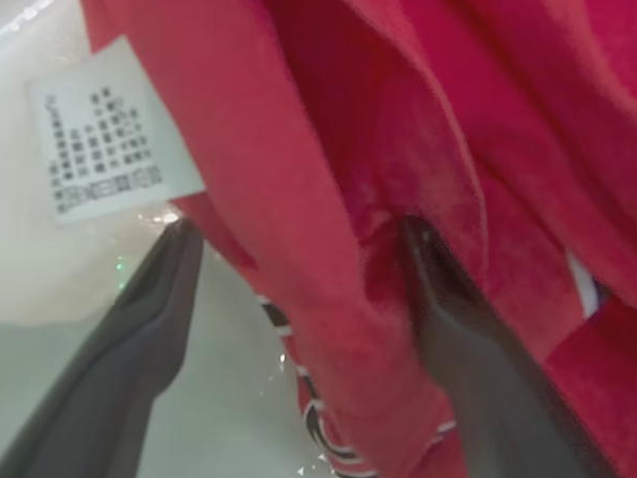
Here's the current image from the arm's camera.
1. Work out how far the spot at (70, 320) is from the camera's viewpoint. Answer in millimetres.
143 mm.
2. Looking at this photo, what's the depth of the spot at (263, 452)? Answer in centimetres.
15.2 cm.
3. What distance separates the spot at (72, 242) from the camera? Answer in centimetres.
13.8 cm.
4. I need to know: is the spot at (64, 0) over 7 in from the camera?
No.
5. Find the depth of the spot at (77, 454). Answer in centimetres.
6.4 cm.
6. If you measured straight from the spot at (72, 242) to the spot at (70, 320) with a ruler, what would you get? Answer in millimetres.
22 mm.
